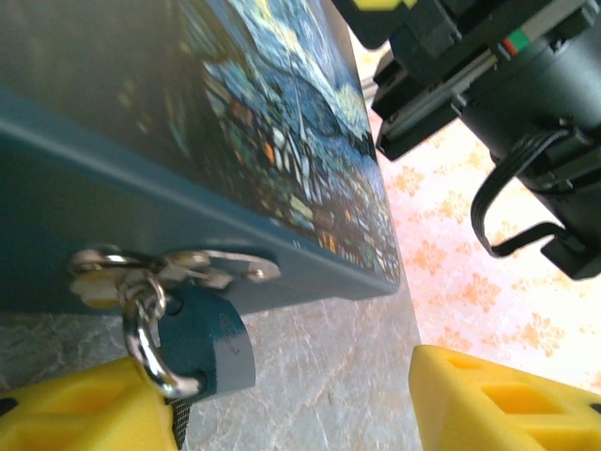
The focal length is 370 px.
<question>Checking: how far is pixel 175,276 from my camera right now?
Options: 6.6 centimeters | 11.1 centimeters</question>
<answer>6.6 centimeters</answer>
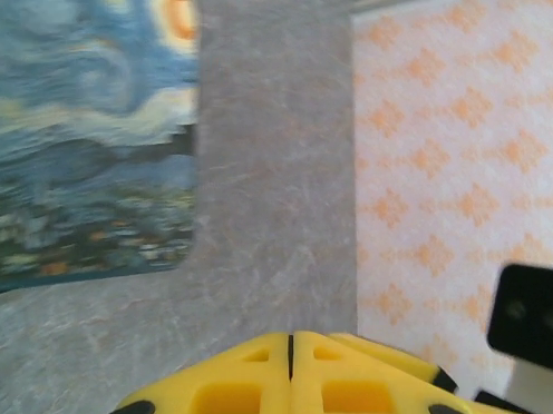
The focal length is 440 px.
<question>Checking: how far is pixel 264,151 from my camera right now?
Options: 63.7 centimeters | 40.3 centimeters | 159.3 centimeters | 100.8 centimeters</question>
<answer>40.3 centimeters</answer>
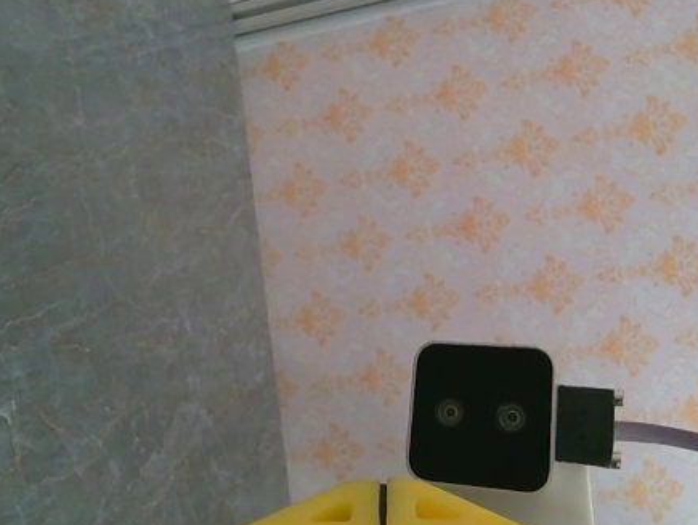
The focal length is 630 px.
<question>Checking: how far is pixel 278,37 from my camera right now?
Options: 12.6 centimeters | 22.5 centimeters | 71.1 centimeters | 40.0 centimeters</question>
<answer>71.1 centimeters</answer>
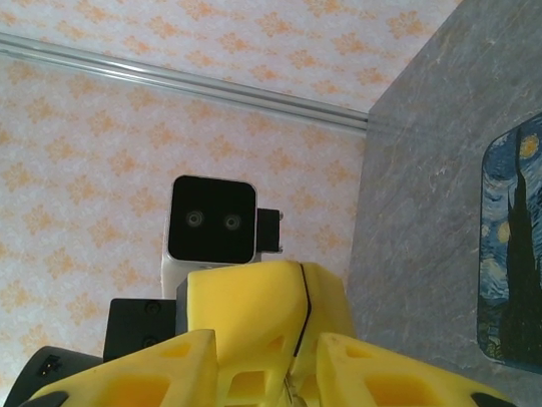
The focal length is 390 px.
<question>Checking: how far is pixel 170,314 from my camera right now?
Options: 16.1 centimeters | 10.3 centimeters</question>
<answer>16.1 centimeters</answer>
